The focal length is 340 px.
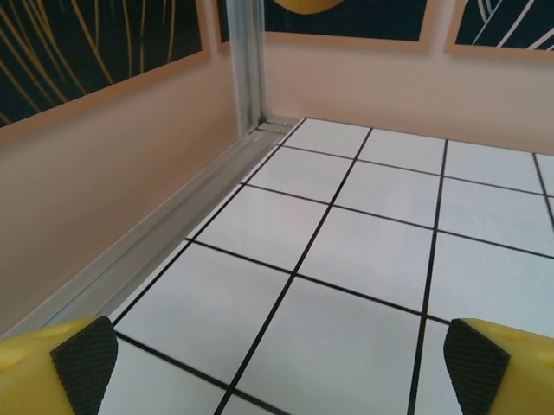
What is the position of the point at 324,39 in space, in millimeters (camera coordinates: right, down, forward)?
(67, -235, 469)

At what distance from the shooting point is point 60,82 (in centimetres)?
28.2

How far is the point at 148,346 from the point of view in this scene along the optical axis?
229 mm

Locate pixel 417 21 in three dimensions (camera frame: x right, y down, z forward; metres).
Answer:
(0.173, -0.229, 0.412)

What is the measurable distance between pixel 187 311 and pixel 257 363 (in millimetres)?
67

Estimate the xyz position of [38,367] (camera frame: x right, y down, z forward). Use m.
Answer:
(-0.046, 0.031, 0.066)

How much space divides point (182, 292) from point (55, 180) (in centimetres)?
15.3

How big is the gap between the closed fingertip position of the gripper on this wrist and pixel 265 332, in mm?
150

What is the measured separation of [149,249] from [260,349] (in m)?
0.145

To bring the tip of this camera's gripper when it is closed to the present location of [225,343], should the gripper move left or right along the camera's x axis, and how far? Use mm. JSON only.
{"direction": "left", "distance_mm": 35}

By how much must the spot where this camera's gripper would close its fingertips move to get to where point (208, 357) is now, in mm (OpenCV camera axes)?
(-45, 62, 128)

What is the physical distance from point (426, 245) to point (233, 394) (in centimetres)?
19.9

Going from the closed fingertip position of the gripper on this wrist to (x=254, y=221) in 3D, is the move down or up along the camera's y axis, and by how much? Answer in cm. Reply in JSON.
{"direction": "up", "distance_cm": 2.2}

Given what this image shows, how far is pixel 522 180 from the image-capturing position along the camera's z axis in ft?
1.221

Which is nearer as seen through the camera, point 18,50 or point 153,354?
point 153,354

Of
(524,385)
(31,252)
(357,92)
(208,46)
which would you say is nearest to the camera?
(524,385)

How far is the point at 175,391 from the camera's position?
0.205 m

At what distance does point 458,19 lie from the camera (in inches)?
15.53

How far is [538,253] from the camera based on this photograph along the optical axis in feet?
0.935

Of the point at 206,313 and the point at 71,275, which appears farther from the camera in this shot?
the point at 71,275

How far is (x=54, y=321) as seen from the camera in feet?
0.817

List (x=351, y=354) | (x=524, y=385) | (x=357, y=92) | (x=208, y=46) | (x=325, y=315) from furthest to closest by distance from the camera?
(x=357, y=92)
(x=208, y=46)
(x=325, y=315)
(x=351, y=354)
(x=524, y=385)

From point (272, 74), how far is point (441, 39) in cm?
23.8

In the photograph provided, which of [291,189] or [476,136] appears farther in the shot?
[476,136]

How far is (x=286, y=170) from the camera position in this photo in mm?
405

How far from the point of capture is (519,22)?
37.4 centimetres
